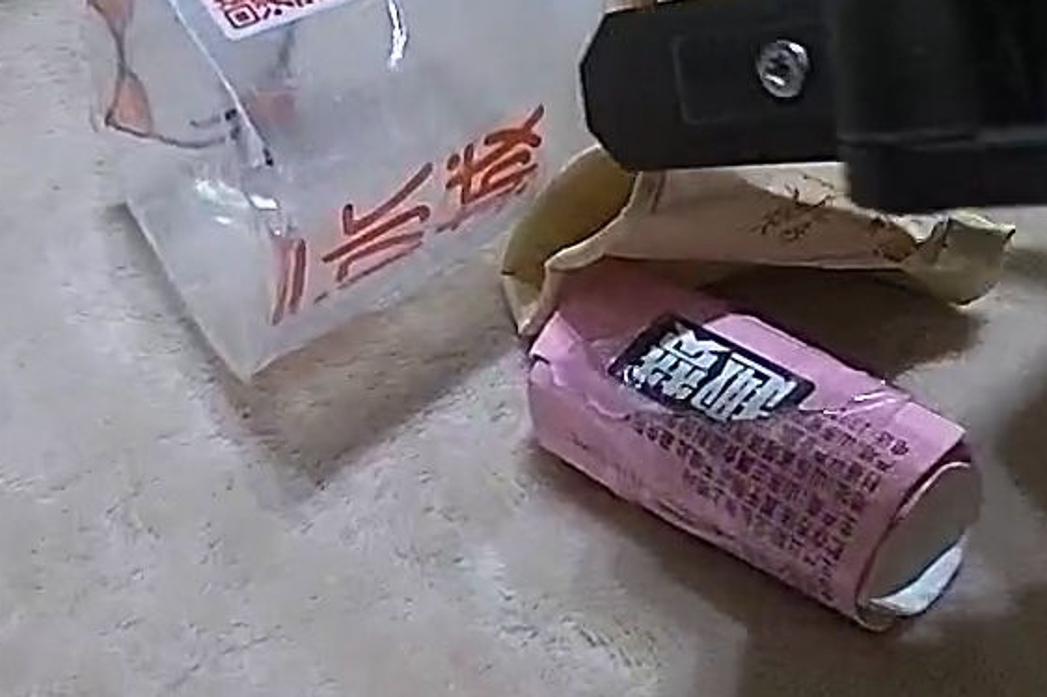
Input: quick one: in the image, would the crumpled brown paper bag @ 768,224 go down or up to get to the pink snack packet @ 746,448?
[1] up [2] down
Output: 2
Input: Fingers open to 7 cm. Is the pink snack packet @ 746,448 narrow enough for them?
[1] No [2] Yes
Output: 2
Input: In which direction, left or right, would the pink snack packet @ 746,448 need to slide to be horizontally centred in this wrist-camera image?
[1] right [2] left
Output: 2
Input: Horizontally speaking, does the crumpled brown paper bag @ 768,224 need to move left or right to be in the middle of the image?
[1] left [2] right
Output: 1
